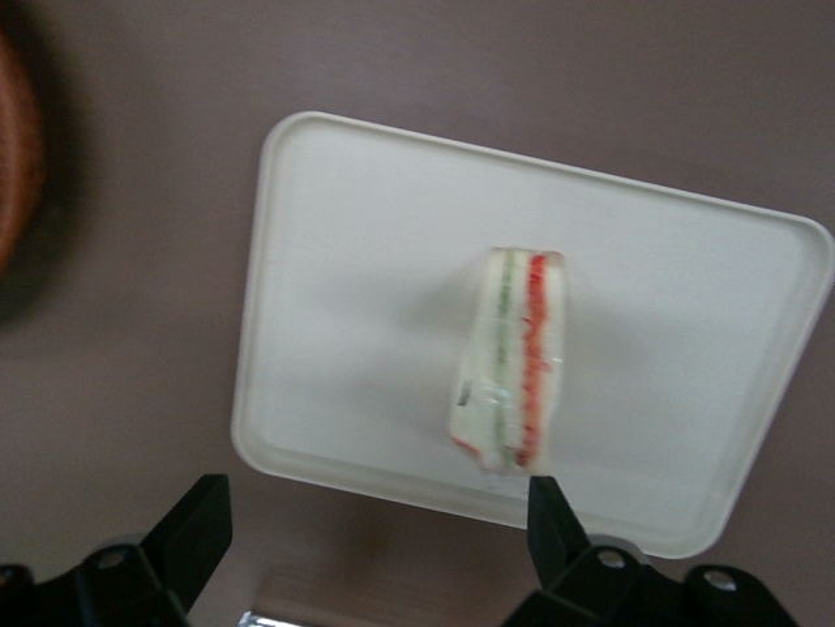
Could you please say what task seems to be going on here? Picking up or placing a wrapped sandwich
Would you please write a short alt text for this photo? Wrapped sandwich on a white tray, seen from above
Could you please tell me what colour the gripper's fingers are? The gripper's fingers are black.
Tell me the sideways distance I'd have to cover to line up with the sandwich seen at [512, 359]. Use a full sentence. I need to move sideways to line up with the sandwich seen at [512, 359], and the move is 6.3 centimetres to the right.
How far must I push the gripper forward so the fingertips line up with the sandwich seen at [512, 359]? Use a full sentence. The gripper's remaining advance to be level with the sandwich seen at [512, 359] is 12.1 centimetres.
